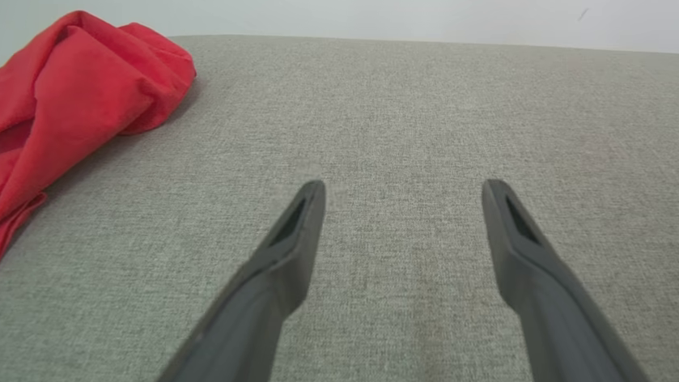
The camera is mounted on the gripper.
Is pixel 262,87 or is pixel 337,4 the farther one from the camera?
pixel 337,4
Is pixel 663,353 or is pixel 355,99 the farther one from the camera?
pixel 355,99
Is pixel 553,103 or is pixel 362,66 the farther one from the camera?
pixel 362,66
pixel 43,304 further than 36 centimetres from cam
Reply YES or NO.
NO
